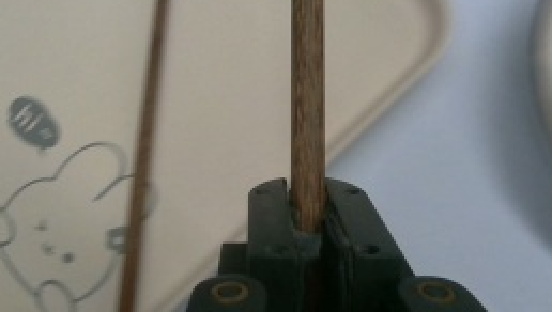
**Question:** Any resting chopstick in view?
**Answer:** yes

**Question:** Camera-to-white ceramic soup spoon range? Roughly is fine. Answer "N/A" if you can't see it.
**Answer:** N/A

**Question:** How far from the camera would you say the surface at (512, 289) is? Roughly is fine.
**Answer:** About 8 in.

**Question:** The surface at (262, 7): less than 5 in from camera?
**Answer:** no

